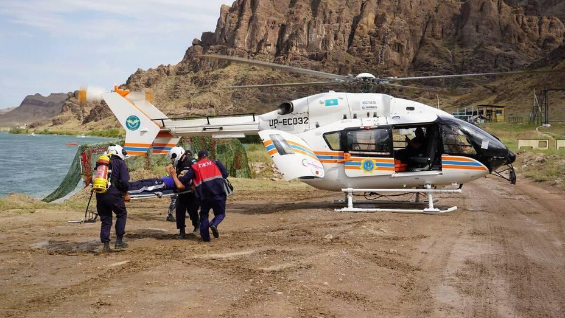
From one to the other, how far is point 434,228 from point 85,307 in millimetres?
7236

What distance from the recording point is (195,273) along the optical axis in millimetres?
7448

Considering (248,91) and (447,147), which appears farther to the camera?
(248,91)

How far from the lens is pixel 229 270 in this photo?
7.59 m

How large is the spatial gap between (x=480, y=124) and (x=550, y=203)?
169ft

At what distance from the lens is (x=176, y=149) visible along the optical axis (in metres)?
11.3

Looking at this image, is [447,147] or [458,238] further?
[447,147]

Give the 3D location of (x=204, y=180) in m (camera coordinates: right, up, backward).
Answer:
(-1.37, -0.39, -9.58)

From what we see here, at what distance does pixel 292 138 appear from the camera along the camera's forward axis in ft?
43.6

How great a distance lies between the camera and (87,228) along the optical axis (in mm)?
11496

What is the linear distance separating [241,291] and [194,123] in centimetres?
850

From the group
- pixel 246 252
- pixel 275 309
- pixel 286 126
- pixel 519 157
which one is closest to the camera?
pixel 275 309

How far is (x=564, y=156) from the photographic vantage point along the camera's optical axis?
2461 centimetres

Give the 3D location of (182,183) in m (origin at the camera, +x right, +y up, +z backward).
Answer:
(-1.78, -0.45, -9.68)

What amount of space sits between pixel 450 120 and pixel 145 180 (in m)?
7.37

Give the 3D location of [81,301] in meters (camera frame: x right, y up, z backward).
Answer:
(-2.33, -1.65, -6.27)

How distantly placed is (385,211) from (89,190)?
10.0 metres

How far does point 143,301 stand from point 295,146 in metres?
7.45

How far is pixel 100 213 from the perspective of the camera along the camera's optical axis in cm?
899

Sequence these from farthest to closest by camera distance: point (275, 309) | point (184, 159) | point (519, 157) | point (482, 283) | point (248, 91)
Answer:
point (519, 157) > point (248, 91) > point (184, 159) > point (482, 283) > point (275, 309)

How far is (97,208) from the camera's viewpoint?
8925 millimetres

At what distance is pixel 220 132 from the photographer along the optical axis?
1440 cm
